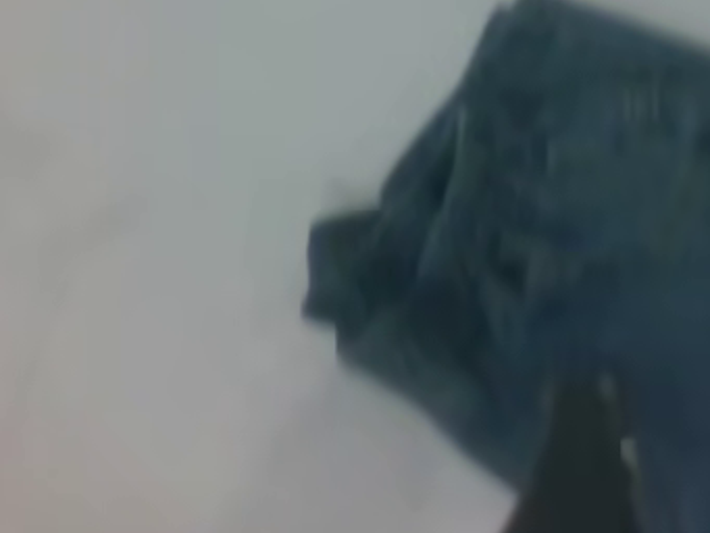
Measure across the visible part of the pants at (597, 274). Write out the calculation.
Actual size ≈ 23.1 cm
Opposite edges: (510, 482), (694, 47)
Size in the image = √((694 − 510)² + (482 − 47)²) = 472 px
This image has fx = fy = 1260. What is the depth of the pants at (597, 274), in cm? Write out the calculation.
Depth = focal length × actual size / size in the image = 1260 × 23.1 / 472 = 61.7 cm
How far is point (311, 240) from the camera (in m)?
0.701
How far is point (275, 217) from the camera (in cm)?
72.8
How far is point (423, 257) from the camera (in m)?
0.656
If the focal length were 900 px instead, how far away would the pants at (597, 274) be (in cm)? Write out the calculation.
Depth = focal length × actual size / size in the image = 900 × 23.1 / 472 = 44.0 cm
